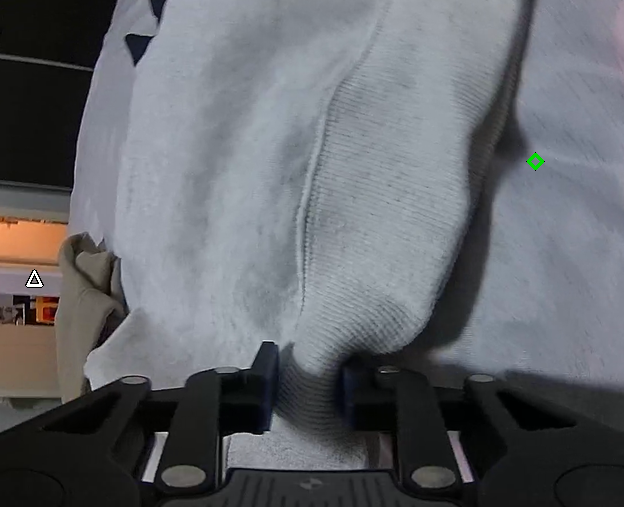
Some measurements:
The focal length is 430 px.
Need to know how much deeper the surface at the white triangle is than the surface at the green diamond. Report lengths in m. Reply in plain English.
2.661 metres, approximately.
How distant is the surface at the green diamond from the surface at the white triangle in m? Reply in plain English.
Looks like 3.451 metres.
